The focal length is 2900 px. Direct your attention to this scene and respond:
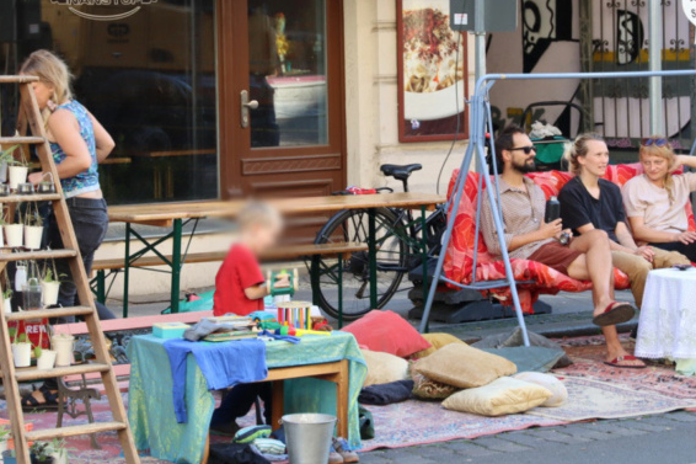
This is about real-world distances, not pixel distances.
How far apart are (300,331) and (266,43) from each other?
10.7 meters

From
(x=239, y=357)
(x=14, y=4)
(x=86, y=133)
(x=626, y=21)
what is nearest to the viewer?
(x=239, y=357)

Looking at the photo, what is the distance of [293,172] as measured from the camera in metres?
24.6

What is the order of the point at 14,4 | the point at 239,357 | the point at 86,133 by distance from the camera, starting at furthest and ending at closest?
1. the point at 14,4
2. the point at 86,133
3. the point at 239,357

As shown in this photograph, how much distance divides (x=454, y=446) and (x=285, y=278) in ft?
18.0

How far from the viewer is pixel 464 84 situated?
2579 cm

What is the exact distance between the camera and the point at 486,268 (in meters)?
19.2

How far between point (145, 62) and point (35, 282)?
9.96 m

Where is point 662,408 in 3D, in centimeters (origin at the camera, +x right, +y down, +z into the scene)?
(168, 94, 1550)

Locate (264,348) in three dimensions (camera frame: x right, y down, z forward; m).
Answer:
(-0.38, 0.54, 13.41)

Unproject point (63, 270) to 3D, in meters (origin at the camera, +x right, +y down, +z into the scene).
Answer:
(-1.63, 0.22, 16.65)

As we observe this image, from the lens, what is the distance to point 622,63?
3066 cm

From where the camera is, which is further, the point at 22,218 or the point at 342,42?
the point at 342,42

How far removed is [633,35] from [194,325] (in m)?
17.2

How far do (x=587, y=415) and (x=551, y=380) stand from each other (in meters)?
0.88

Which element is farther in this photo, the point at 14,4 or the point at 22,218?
the point at 14,4

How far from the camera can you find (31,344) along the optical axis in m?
13.7

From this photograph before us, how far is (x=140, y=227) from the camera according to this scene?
19591 millimetres

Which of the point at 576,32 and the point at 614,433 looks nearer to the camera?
the point at 614,433

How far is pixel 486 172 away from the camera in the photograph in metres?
18.2

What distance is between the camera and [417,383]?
1630 centimetres

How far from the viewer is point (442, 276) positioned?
63.2 ft

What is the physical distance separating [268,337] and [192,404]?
2.35 ft
